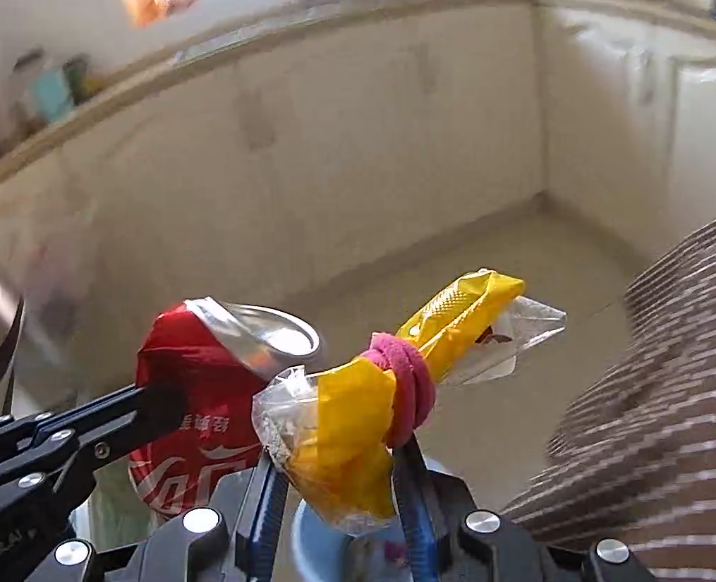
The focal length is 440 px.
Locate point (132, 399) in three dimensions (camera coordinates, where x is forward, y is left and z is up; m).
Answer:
(0.126, 0.073, -0.034)

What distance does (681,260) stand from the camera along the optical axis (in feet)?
1.202

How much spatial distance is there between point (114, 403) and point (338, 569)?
2.244ft

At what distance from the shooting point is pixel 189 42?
1.222 meters

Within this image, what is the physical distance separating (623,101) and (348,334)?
1.008 meters

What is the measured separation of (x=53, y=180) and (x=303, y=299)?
766 mm

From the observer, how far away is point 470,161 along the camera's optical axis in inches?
48.67

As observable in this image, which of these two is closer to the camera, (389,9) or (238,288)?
(389,9)

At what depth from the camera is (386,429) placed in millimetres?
95

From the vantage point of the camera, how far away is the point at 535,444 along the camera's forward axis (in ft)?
2.777

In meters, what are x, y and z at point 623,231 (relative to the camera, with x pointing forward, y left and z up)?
(1.144, -0.804, 0.197)

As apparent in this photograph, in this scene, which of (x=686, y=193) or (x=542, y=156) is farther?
(x=542, y=156)

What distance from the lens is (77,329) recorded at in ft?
2.925

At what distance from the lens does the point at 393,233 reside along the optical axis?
1.275 metres

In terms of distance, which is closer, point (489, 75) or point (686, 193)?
point (686, 193)

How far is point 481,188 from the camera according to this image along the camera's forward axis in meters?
1.317

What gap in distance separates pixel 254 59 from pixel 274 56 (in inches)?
1.77

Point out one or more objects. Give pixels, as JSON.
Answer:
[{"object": "pink band", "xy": [412, 386]}, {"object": "blue bin", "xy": [334, 578]}]
